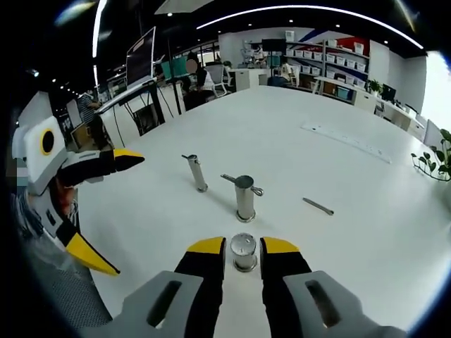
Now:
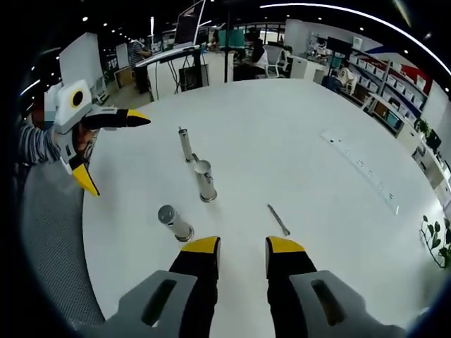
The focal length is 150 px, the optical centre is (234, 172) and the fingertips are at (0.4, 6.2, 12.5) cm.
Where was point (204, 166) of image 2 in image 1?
[247, 181]
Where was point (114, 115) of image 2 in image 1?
[97, 159]
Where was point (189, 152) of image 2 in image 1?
[201, 180]
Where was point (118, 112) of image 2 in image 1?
[101, 155]
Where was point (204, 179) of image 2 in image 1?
[248, 195]
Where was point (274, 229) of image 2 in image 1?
[317, 216]
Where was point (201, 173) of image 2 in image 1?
[247, 189]
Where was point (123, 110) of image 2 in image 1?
[107, 152]
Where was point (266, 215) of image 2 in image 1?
[305, 207]
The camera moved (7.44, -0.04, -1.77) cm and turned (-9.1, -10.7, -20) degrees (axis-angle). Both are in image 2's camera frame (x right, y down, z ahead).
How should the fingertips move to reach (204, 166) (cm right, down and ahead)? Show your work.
Match in image 1: (247, 181)
Lens distortion: small
With the camera's turn undone = (247, 181) rotated by (9.1, 10.7, 20) degrees = (276, 166)
Parallax in x = 276 - 204 = 72 px
Pixels from centre = 276 - 234 = 42 px
Depth = (focal length * move right - pixels from centre * move ahead) / parallax = (150 * 7.44 - 42 * (-1.77)) / 72 = (1116 - (-74.34)) / 72 = 1190.34 / 72 = 16.5 cm
Right of the camera: about -3.5 cm
Down from the camera: about -0.6 cm
From the fingertips = (right, down, depth) - fingertips = (-3.5, -0.6, 16.5) - (0.4, 6.2, 12.5) = (-3.9, -6.8, 4.0) cm
Between the fingers? no
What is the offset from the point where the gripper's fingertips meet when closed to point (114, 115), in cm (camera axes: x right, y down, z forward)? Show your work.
Match in image 1: (97, 159)
Lens distortion: too large to triangulate
Depth: about 17.8 cm
Right of the camera: about -20.5 cm
Down from the camera: about -9.7 cm
From the fingertips = (right, down, depth) - fingertips = (-20.5, -9.7, 17.8) - (0.4, 6.2, 12.5) = (-20.9, -15.9, 5.3) cm
Between the fingers? no
